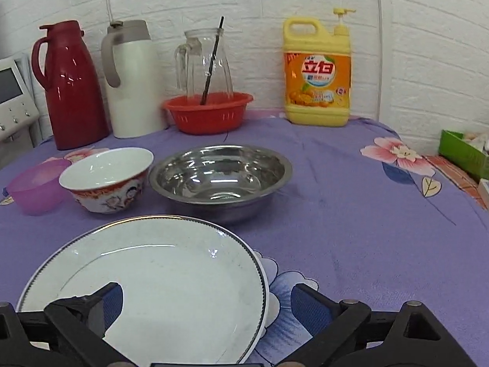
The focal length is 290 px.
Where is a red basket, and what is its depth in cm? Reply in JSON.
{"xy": [222, 113], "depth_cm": 51.8}
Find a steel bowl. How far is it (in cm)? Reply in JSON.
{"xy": [222, 184], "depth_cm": 32.4}
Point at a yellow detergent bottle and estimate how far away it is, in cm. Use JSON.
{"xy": [317, 59], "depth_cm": 49.3}
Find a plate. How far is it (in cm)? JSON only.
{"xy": [194, 286], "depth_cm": 21.0}
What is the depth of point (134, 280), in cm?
22.1
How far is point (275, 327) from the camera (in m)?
0.18
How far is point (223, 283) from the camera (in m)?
0.20
